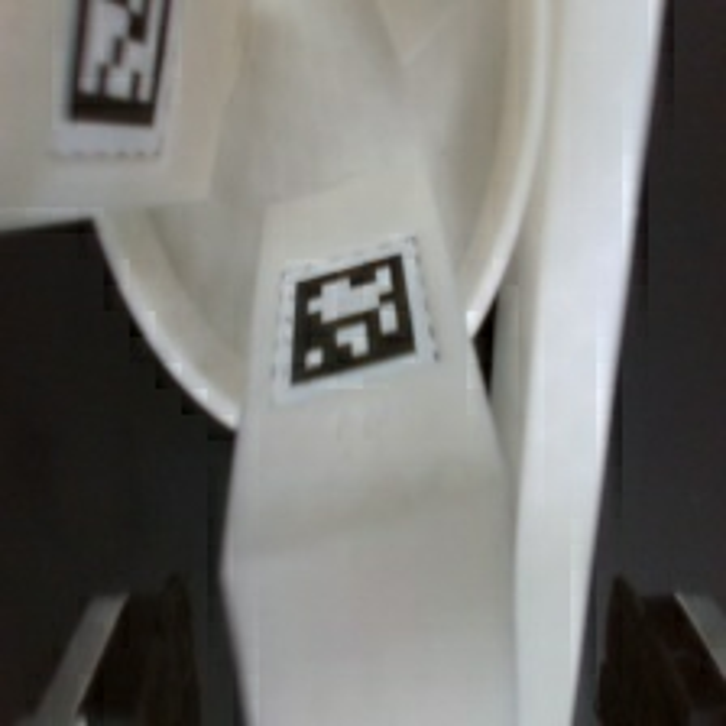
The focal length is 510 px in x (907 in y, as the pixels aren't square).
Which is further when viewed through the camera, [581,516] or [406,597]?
[581,516]

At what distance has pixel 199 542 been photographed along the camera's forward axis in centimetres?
15.7

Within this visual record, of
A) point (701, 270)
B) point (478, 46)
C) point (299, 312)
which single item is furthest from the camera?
point (701, 270)

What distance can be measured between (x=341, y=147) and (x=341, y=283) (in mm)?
40

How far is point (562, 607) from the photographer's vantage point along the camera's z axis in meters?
0.134

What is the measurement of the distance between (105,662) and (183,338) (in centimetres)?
5.9

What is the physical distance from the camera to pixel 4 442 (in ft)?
0.486

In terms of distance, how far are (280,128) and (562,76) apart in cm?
6.7

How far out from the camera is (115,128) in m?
0.085

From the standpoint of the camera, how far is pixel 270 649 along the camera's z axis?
6.8 centimetres

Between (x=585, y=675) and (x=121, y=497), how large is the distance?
5.94 inches

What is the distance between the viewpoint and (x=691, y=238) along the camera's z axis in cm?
14.6

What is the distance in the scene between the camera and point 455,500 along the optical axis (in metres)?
0.068

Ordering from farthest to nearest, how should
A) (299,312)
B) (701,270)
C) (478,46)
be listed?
1. (701,270)
2. (478,46)
3. (299,312)

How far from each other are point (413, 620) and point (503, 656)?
1.3 centimetres

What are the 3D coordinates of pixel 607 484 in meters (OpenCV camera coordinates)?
(0.074, 0.022, 0.159)

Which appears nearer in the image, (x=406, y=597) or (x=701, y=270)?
(x=406, y=597)

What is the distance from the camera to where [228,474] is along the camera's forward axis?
0.503ft

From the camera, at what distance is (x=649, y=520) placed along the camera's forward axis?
0.532 feet

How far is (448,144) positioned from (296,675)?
0.090 metres

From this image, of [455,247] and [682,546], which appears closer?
[455,247]

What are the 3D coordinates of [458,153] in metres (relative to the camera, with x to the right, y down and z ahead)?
(0.023, -0.030, 0.133)

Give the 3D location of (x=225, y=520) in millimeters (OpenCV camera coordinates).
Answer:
(-43, 28, 156)
